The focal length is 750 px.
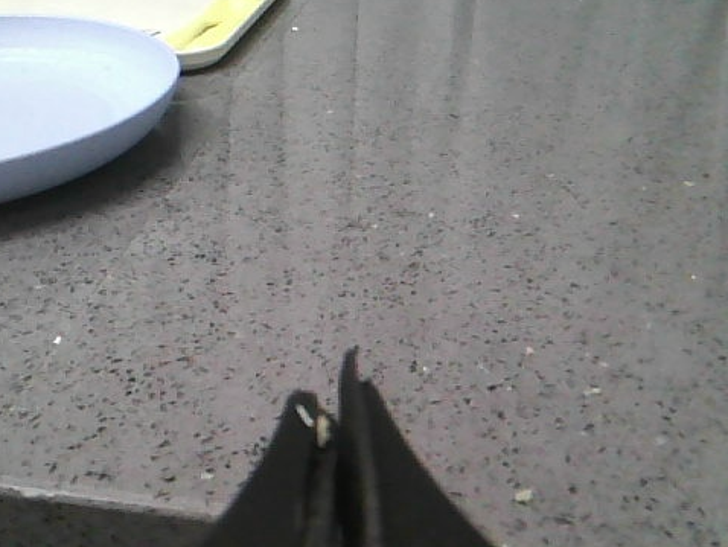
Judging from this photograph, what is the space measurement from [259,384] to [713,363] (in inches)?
5.42

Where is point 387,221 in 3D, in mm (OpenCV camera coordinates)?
(10, -21, 306)

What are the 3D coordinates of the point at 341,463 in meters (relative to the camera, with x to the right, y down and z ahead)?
(-0.003, 0.024, 0.096)

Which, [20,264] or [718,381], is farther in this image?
[20,264]

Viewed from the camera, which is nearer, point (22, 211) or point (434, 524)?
point (434, 524)

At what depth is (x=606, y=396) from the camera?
0.223 meters

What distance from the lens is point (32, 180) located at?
286mm

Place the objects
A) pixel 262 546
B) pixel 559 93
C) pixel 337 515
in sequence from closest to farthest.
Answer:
pixel 262 546, pixel 337 515, pixel 559 93

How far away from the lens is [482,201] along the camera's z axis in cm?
32.2

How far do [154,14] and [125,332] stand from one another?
39.8 centimetres

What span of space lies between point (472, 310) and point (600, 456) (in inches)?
2.68

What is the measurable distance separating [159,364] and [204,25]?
0.366 m

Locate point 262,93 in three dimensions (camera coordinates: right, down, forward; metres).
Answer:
(-0.059, -0.104, 0.428)

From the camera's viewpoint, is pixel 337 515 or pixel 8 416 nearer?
pixel 337 515

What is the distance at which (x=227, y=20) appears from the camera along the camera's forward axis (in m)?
0.533

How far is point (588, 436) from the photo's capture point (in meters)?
0.209

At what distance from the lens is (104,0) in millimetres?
593

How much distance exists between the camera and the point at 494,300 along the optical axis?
0.261 m

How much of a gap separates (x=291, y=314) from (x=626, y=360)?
10.6 centimetres

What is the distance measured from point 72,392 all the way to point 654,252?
0.213 metres

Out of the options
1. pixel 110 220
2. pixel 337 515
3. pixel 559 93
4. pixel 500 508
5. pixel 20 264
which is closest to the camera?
pixel 337 515

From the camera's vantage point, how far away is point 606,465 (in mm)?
201

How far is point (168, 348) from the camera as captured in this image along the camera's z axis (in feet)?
0.762
